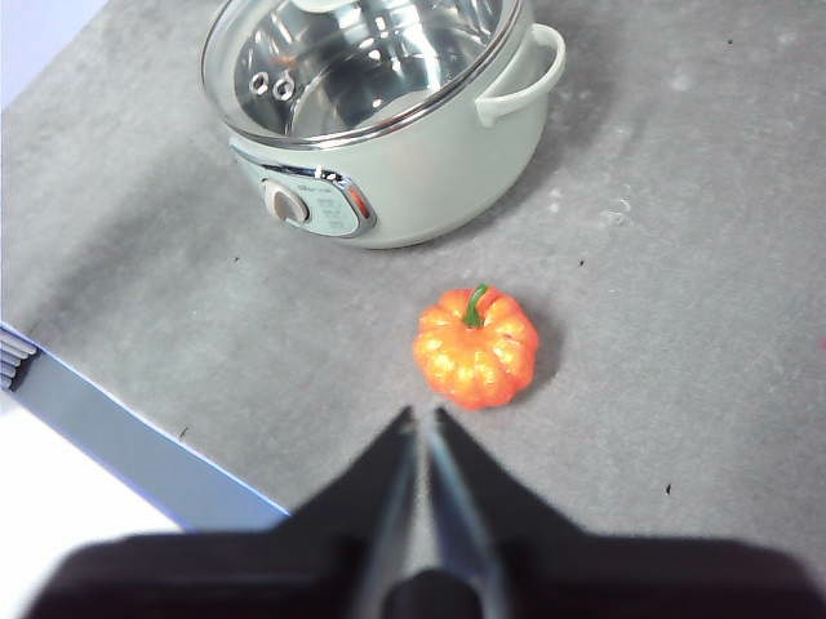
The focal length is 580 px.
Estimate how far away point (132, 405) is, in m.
0.480
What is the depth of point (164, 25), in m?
0.748
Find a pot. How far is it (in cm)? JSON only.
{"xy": [413, 167], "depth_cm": 38.1}
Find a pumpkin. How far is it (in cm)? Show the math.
Location: (475, 348)
Edge pixels: (429, 387), (523, 309)
Size in pixels = sqrt((523 - 429)^2 + (387 - 309)^2) = 122 px
Physical size: about 7.9 cm
Depth = focal length * physical size / size in pixels = 580 * 7.9 / 122 = 37.6 cm
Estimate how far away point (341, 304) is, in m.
0.471
